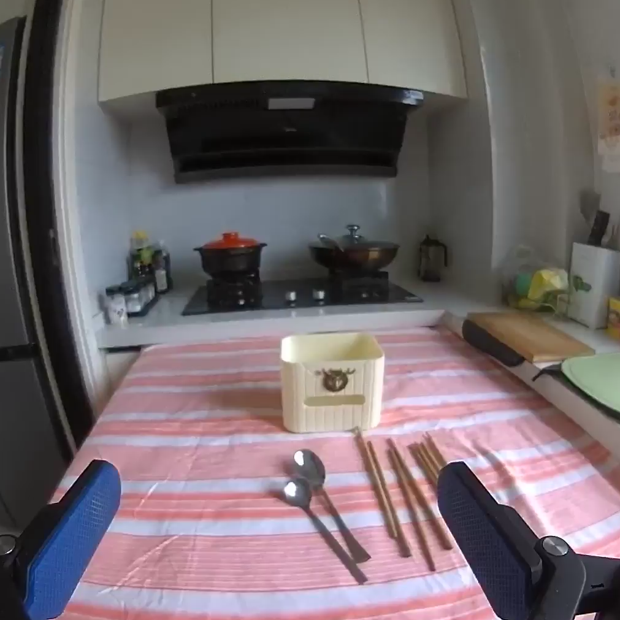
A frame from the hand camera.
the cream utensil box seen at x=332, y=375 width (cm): 15.6
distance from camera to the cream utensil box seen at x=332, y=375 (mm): 562
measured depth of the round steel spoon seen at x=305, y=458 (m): 0.508
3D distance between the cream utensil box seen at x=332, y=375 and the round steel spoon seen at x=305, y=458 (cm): 13.3
